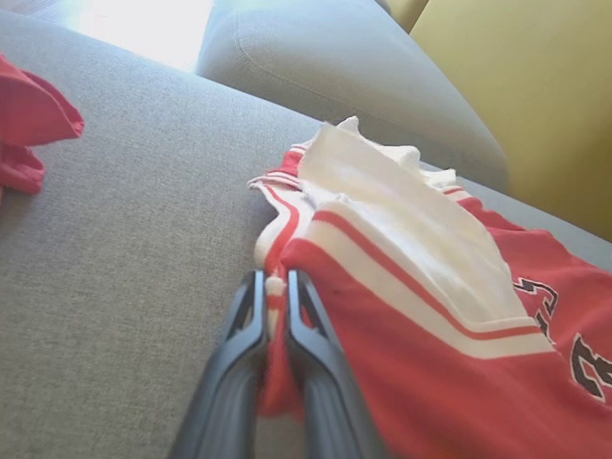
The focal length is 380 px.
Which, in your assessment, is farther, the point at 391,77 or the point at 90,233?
the point at 391,77

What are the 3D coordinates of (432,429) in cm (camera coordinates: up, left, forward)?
(-6.9, -4.4, 13.6)

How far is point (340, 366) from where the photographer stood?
7.3 centimetres

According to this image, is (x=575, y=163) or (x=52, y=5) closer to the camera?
(x=575, y=163)

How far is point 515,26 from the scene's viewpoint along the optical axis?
871 mm

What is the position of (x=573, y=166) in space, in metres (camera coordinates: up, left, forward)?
(0.104, -0.441, 0.653)

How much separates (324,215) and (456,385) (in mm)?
78

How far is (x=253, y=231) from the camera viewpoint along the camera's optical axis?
0.208m

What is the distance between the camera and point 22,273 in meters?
0.138

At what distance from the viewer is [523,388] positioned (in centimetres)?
16.2

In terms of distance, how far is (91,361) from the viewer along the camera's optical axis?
0.130 meters

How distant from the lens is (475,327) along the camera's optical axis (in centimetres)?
16.0

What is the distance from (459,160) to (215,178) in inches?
21.64

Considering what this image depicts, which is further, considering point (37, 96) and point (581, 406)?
point (581, 406)

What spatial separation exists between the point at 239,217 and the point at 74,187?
0.085 meters

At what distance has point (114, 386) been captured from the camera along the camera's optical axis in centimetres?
12.8

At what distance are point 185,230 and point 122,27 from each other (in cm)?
120.3
